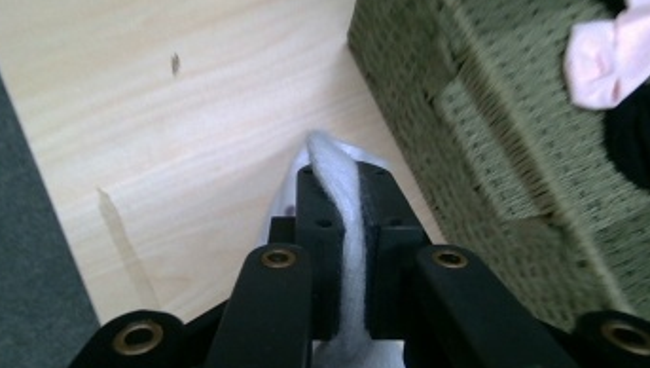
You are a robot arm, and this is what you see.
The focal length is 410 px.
- Report the depth value at the surface at [8, 12]. Reply in plain English.
- The surface at [8, 12] appears at a camera distance of 29 centimeters.
- Report the depth value at the woven green basket at pixel [489, 131]. Reply in plain English.
- The woven green basket at pixel [489, 131] appears at a camera distance of 20 centimeters.
- Report the depth value at the surface at [499, 211]. Reply in plain English.
- The surface at [499, 211] appears at a camera distance of 22 centimeters.
- Report the depth value at the pale grey-blue sock at pixel [338, 173]. Reply in plain English.
- The pale grey-blue sock at pixel [338, 173] appears at a camera distance of 11 centimeters.
- Report the depth value at the surface at [279, 145]. Reply in plain English.
- The surface at [279, 145] appears at a camera distance of 29 centimeters.
- Report the depth value at the surface at [336, 128]. Reply in plain English.
- The surface at [336, 128] appears at a camera distance of 30 centimeters.
